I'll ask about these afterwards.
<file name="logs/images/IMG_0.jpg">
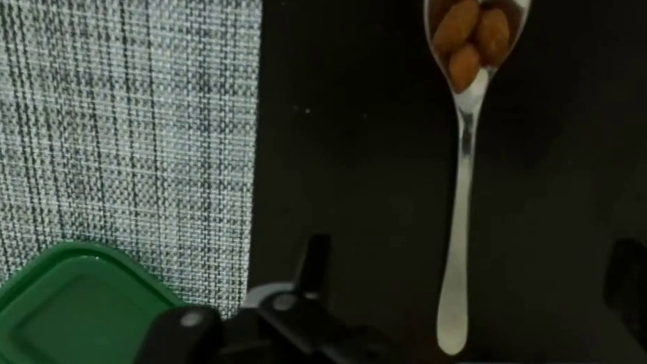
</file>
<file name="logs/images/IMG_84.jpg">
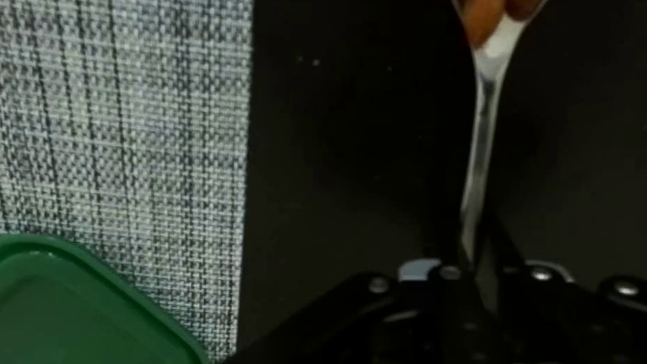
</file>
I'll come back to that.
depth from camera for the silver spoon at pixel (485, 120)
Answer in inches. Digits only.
5.8
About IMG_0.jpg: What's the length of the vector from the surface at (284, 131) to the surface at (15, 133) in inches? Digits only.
3.9
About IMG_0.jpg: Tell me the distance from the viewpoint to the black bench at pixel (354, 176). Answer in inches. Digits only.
7.7
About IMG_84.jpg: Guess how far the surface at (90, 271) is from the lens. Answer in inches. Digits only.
6.8
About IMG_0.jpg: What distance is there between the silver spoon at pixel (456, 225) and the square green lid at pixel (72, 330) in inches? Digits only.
6.8
